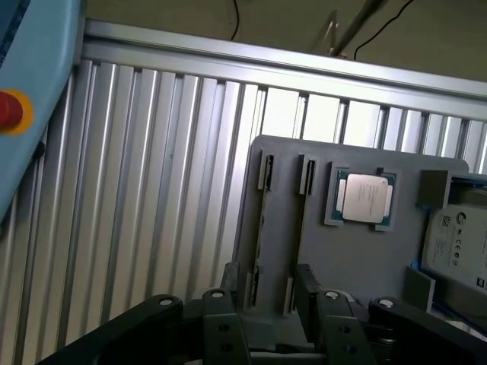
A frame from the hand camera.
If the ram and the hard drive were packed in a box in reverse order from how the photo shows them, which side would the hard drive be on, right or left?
Left.
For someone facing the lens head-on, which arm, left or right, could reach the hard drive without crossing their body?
Left.
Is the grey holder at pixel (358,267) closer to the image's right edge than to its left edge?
Yes.
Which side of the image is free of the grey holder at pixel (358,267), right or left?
Left.
